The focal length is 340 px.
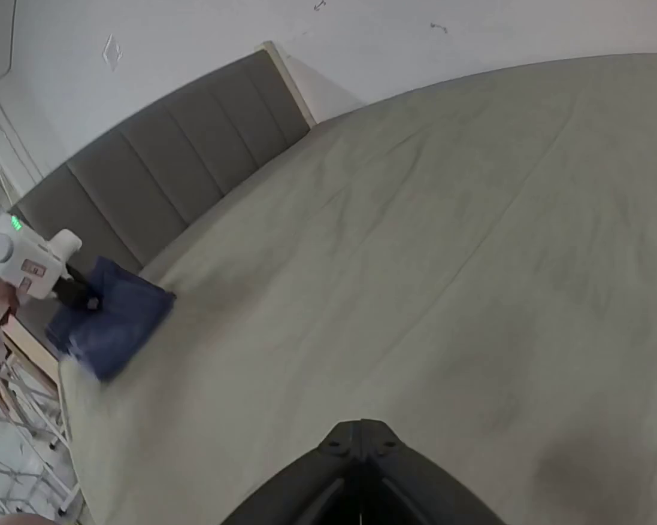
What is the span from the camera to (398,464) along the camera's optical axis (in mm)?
76

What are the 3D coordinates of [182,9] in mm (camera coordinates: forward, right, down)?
(1154, -664, -1117)

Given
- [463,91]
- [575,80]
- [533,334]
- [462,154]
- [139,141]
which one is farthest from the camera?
[139,141]

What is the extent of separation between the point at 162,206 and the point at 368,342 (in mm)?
790

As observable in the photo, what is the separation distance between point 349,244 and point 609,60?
2.610 feet

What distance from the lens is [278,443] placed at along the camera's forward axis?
0.668 feet

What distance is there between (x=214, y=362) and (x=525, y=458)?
0.915 feet

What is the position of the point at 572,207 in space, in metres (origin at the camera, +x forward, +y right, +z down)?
(0.237, 0.206, -0.051)

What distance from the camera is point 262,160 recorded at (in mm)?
1072

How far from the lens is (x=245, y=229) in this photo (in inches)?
22.93

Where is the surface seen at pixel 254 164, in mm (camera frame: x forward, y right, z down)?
(1050, -239, -312)

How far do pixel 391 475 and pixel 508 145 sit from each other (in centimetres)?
42.7

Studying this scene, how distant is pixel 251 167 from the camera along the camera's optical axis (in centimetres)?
104.3

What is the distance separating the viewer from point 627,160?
0.801 ft

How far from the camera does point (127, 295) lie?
0.465 m

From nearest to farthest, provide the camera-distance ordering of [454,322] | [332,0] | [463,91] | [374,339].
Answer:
1. [454,322]
2. [374,339]
3. [463,91]
4. [332,0]

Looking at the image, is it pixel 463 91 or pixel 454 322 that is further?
pixel 463 91

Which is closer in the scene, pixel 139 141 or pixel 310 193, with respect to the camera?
pixel 310 193

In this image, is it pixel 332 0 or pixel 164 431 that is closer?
pixel 164 431

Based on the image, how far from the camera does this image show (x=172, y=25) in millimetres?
1242

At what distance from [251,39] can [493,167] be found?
3.961 ft

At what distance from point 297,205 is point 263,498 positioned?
505mm

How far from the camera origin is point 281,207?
0.583 metres
